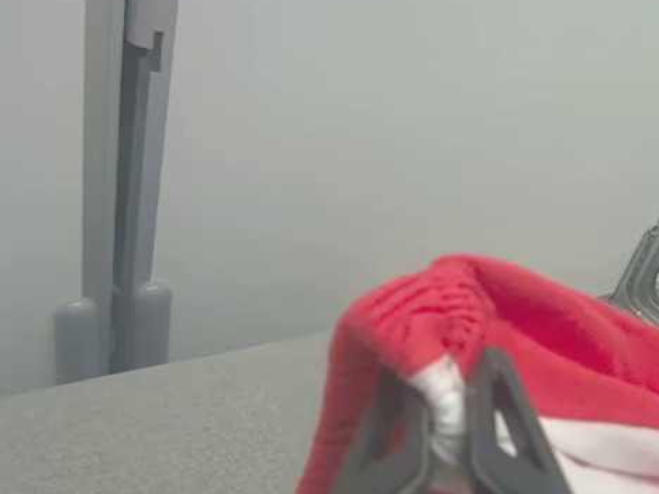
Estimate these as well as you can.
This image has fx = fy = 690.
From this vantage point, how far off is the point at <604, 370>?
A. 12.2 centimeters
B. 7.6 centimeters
A. 12.2 centimeters
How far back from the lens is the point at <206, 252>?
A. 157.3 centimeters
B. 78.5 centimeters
B. 78.5 centimeters
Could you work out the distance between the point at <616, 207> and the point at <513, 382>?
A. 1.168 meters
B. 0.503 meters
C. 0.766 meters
A. 1.168 meters
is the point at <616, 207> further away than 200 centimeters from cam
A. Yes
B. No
B. No
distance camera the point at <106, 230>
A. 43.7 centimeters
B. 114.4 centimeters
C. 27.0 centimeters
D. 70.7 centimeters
D. 70.7 centimeters
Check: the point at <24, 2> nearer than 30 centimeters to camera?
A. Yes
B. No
B. No
